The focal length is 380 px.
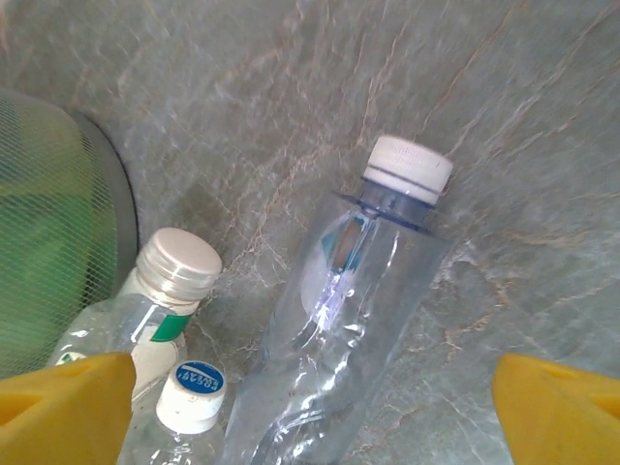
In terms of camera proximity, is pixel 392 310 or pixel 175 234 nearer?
pixel 392 310

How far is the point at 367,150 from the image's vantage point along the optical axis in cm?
18.8

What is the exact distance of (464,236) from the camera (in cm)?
17.0

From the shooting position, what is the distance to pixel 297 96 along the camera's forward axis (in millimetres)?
205

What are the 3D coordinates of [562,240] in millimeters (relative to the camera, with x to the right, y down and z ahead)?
(102, 5, 154)

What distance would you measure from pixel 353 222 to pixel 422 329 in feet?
0.245

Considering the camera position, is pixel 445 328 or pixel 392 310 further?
pixel 445 328

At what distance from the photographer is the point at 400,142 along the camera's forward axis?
0.139 meters

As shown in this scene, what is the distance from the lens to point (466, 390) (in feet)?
0.555

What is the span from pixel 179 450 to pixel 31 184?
0.151 m

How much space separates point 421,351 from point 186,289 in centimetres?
11.7

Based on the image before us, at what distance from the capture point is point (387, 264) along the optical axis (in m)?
0.135

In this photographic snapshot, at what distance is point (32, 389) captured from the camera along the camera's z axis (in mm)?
71

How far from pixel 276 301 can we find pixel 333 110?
107 millimetres

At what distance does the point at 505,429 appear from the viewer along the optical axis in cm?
9.0

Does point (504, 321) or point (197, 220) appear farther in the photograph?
point (197, 220)

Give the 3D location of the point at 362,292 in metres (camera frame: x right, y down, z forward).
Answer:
(0.018, 0.023, 0.137)

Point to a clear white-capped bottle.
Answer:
(358, 281)
